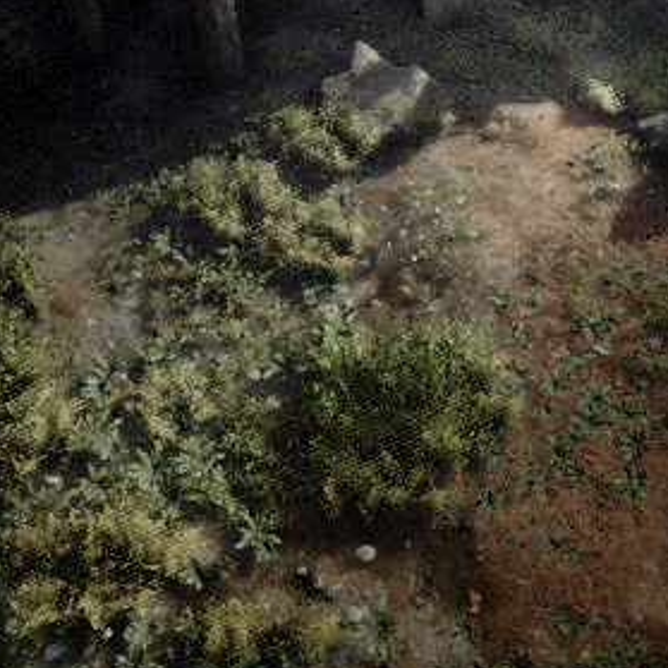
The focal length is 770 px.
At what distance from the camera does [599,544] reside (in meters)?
4.57

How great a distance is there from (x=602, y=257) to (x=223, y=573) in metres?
3.88

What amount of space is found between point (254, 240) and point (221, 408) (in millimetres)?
1656

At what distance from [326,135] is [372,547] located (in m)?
4.20

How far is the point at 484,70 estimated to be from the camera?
27.6ft

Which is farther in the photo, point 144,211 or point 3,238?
point 144,211

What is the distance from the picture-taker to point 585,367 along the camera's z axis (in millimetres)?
5527

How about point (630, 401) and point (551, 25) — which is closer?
point (630, 401)

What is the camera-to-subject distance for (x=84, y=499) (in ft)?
16.6

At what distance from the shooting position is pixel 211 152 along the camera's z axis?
778cm

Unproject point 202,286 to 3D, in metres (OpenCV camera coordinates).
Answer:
(-1.11, -0.39, 6.49)

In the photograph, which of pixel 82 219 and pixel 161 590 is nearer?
pixel 161 590

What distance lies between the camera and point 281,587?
460 centimetres

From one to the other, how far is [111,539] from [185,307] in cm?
209

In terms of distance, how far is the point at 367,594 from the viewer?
4.53 metres

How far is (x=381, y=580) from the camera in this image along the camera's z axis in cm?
458

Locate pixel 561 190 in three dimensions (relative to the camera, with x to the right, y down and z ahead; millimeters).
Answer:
(2029, -1265, 6851)

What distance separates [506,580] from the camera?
4.48 metres

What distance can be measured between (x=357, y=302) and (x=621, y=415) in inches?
86.0

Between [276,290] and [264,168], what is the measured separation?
5.53 feet

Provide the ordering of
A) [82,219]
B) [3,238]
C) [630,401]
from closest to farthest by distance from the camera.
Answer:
[630,401], [3,238], [82,219]

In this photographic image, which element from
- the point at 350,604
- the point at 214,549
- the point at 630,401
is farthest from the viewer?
the point at 630,401

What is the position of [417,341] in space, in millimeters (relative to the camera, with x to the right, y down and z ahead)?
(584, 61, 5313)
